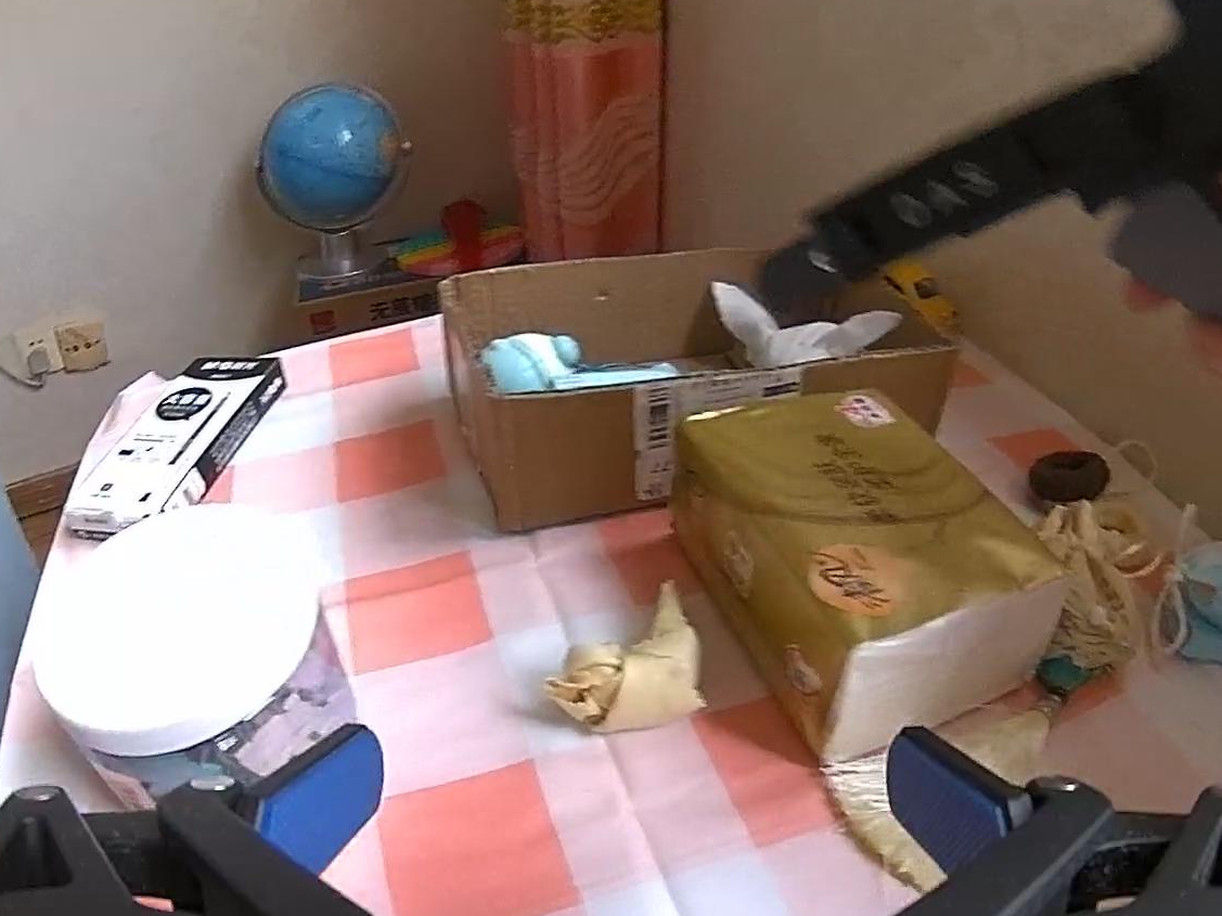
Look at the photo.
What's the minimum gripper opening that fits around the box seen at x=870, y=575 (m)? Return JSON.

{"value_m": 0.108}

How do the white-lidded jar and the box seen at x=870, y=575 compare, which is closer to the camera? Return JSON.

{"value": "white-lidded jar"}

